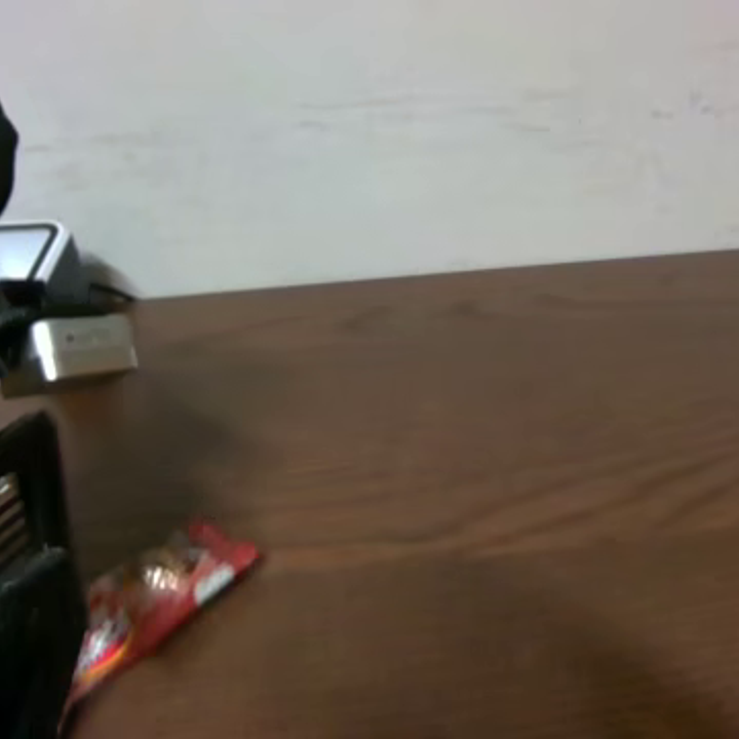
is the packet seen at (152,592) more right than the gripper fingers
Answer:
no
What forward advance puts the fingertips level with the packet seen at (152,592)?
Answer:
5.9 in
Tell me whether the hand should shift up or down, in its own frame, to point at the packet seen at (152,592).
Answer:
down
